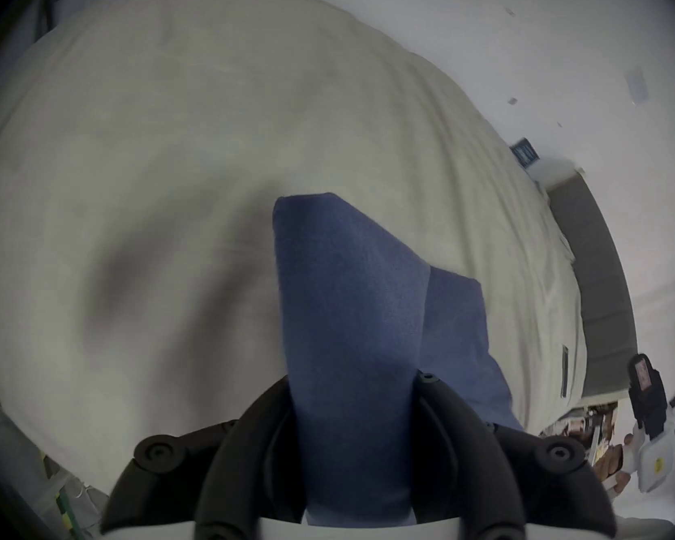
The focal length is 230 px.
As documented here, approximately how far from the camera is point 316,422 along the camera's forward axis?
7.1cm

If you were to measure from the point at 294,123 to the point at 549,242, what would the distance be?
0.86 meters

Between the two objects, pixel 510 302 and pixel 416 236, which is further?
pixel 510 302

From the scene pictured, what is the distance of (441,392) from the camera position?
0.07 meters

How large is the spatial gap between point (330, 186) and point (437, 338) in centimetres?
15.5

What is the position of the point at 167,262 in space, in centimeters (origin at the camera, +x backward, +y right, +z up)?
(-11.1, -9.8, 0.4)

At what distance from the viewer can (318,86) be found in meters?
0.21

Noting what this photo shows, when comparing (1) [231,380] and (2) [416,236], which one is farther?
(2) [416,236]

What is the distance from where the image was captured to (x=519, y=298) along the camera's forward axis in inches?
12.26

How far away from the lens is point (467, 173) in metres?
0.32

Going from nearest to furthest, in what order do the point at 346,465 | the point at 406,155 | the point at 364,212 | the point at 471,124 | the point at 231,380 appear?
1. the point at 346,465
2. the point at 231,380
3. the point at 364,212
4. the point at 406,155
5. the point at 471,124

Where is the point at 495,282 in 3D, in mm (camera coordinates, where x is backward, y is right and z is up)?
(-274, 221, -20)

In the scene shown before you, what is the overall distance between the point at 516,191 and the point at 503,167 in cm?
8.4

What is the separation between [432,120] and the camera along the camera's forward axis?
1.076 feet

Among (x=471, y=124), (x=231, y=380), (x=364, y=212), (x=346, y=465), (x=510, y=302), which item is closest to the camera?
(x=346, y=465)

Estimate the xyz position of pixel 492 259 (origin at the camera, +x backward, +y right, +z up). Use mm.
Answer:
(-286, 224, 15)

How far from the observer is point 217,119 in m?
0.14

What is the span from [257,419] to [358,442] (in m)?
0.04

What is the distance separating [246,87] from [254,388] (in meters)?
0.25

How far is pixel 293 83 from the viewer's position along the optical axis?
0.19m

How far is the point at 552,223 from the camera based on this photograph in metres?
0.72

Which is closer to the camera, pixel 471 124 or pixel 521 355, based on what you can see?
pixel 521 355

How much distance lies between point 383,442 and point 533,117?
1.35 meters
